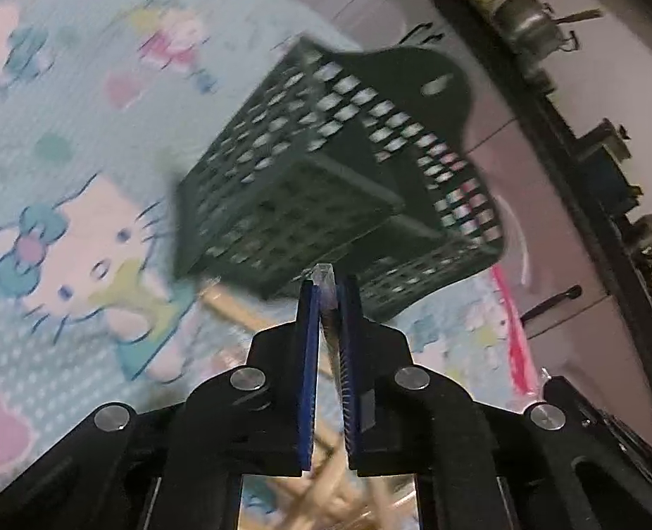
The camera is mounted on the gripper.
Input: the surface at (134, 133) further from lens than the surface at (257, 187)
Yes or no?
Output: Yes.
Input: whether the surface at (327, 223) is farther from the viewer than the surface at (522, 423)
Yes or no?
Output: Yes.
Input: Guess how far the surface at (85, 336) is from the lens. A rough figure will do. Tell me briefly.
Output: I'd say 17 centimetres.
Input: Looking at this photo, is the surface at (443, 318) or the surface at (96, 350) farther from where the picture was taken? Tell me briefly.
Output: The surface at (443, 318) is further away.
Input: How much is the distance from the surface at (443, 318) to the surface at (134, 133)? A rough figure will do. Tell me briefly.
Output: I get 31 centimetres.
